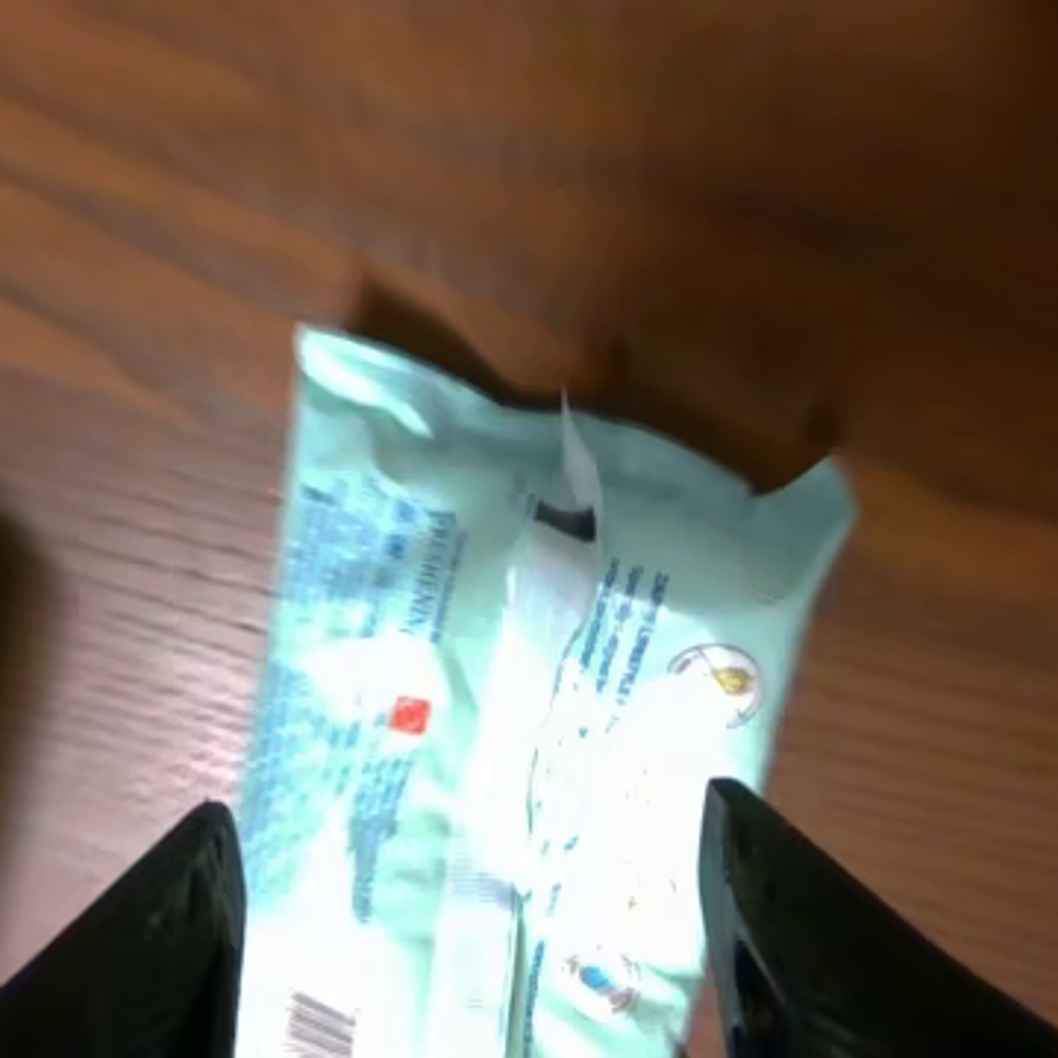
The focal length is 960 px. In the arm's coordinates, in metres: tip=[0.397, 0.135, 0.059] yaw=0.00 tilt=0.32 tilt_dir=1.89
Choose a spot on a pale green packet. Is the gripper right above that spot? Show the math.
Pale green packet: pixel (551, 586)
Spot straight below the gripper: (479, 729)
Error right in the image ≈ 0.010 m
Error up in the image ≈ 0.022 m
Image right, in the arm's axes = (cos(yaw), sin(yaw)) = (cos(0.00), sin(0.00)) = (1.000, 0.000)
Image up, in the arm's axes = (-sin(yaw), cos(yaw)) = (0.000, 1.000)
Move = error right * image right + error up * image up = 0.010 * (1.000, 0.000) + 0.022 * (0.000, 1.000) = (0.010, 0.022) m
Goal = tip + move = (0.397, 0.135) + (0.010, 0.022) = (0.407, 0.157) m
Length of the move = sqrt(0.010^2 + 0.022^2) = 0.024 m
Lined up (within 0.02 m)? 0.024 >= 0.02, so no
